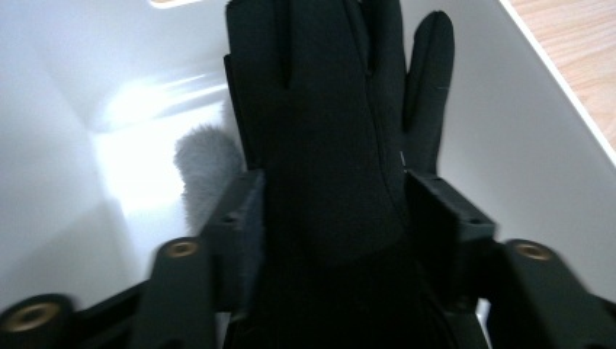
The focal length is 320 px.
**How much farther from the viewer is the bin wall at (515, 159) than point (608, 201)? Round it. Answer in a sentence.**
It's 1 in farther away.

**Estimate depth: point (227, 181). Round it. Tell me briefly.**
7 in, roughly.

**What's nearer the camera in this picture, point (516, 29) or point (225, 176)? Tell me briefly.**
Point (516, 29), it seems.

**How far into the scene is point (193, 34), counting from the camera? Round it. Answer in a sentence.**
That's 7 in.

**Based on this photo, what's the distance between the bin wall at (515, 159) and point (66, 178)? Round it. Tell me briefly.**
Just about 9 in.

